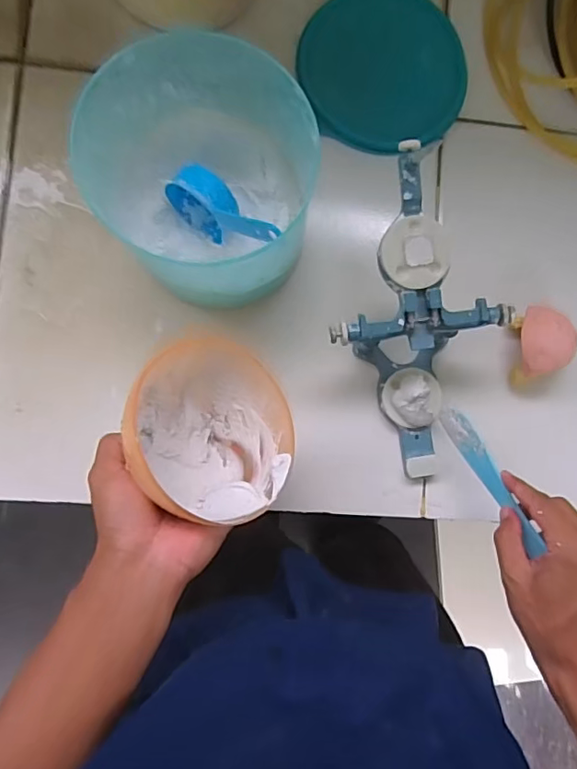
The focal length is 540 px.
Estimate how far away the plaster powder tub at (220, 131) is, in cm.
43.7
